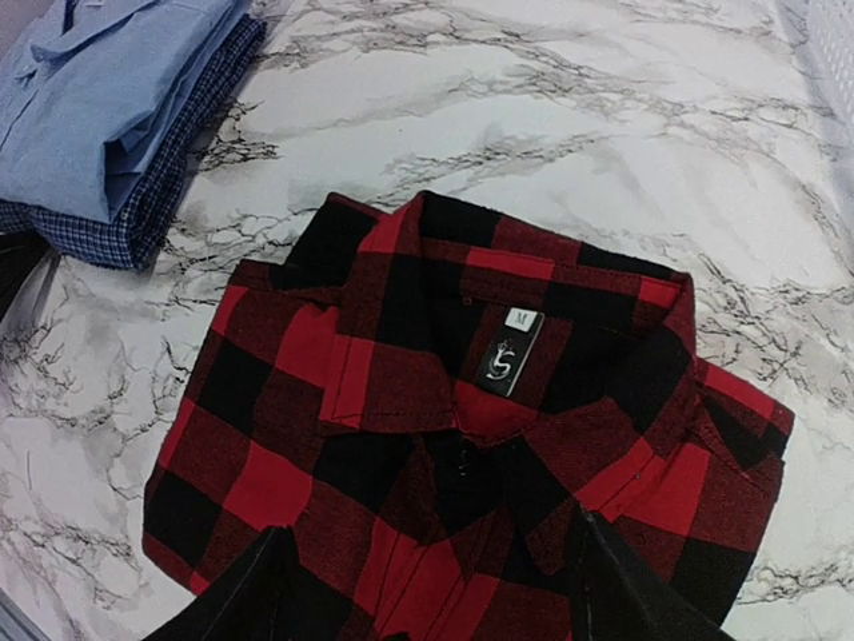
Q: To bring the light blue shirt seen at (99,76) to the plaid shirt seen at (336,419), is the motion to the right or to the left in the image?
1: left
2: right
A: 2
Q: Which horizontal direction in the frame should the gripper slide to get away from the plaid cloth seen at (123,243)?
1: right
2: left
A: 1
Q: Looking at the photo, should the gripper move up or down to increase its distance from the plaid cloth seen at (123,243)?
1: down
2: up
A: 1
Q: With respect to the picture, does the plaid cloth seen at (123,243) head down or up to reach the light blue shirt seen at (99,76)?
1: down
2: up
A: 2
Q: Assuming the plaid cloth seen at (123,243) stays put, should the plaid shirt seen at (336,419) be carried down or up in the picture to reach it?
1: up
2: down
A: 1
